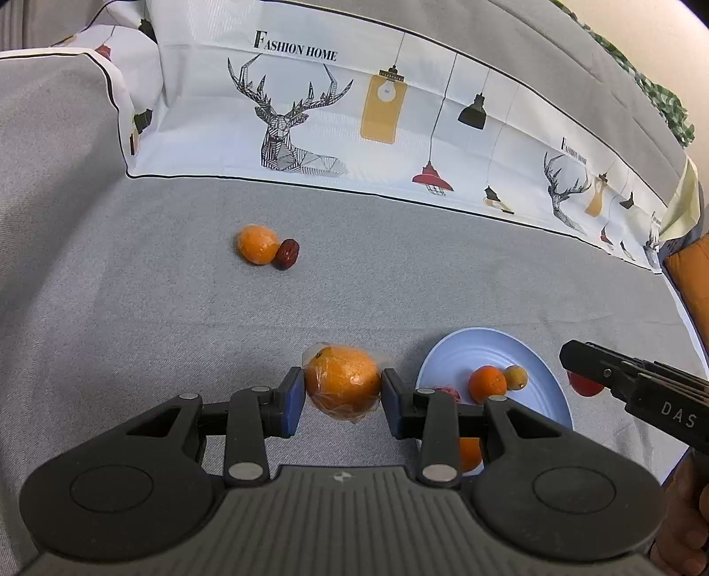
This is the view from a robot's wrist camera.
Query: How much further away from here is the blue plate at pixel x=545, y=395 than the grey cloth at pixel x=133, y=310, in centimeters? Answer in JSON.
Result: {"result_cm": 6.2}
Query: How far off is the yellowish fruit at pixel x=516, y=377 from whoever took this picture, in centimeters? Answer in JSON.
Result: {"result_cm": 29.4}
Query: Estimate the camera's range to the dark red date at pixel x=288, y=254. (Unit: centimeters) Answer in JSON.
Result: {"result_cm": 30.7}
Query: Which is the far one, pixel x=495, y=213 or pixel x=260, y=231? Answer in JSON.
Result: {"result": "pixel x=495, y=213"}
Query: The blue plate at pixel x=545, y=395 and pixel x=234, y=119: distance, in centimeters? Answer in JSON.
Result: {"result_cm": 53.5}
